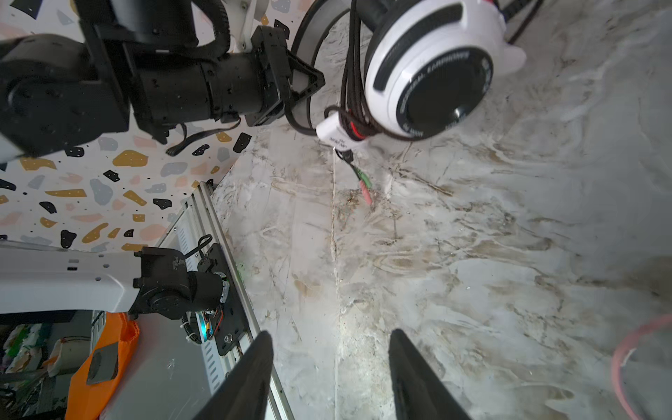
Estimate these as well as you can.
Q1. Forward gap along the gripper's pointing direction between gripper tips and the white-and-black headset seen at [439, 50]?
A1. 4.1 inches forward.

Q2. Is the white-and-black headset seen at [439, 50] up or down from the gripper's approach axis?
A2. You'd move up.

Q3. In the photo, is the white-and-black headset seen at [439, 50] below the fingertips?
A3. No.

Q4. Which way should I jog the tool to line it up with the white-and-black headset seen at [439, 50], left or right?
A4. For the white-and-black headset seen at [439, 50], it's right.

